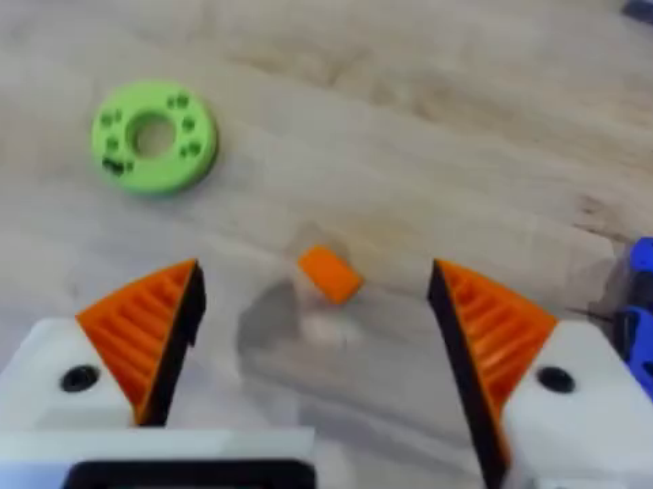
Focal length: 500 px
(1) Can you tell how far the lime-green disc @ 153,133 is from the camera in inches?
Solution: 14.7 inches.
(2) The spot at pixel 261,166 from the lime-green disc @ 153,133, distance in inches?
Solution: 3.4 inches.
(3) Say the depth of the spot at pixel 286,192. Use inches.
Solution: 14.7 inches.
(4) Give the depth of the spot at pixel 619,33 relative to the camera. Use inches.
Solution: 15.6 inches.
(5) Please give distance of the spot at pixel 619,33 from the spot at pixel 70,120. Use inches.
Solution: 17.2 inches.
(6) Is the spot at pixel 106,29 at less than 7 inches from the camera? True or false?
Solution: False.
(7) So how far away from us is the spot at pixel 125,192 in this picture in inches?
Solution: 14.6 inches.
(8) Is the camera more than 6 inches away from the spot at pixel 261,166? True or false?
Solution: True.
